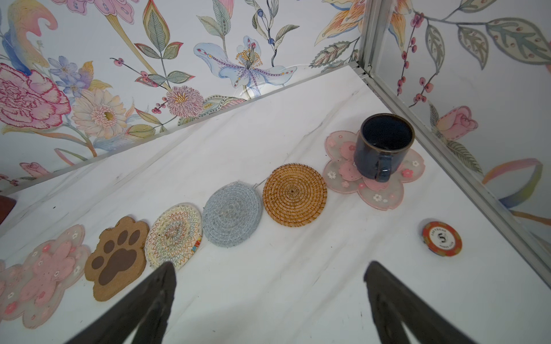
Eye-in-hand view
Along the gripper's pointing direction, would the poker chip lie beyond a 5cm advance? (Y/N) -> Y.
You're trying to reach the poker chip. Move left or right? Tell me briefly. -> Right, as far as I can tell.
